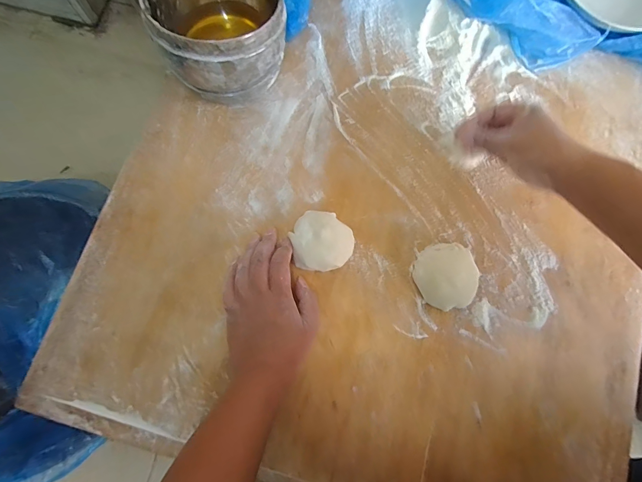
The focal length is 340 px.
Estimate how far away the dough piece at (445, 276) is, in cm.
41.1
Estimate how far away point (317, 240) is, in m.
0.40
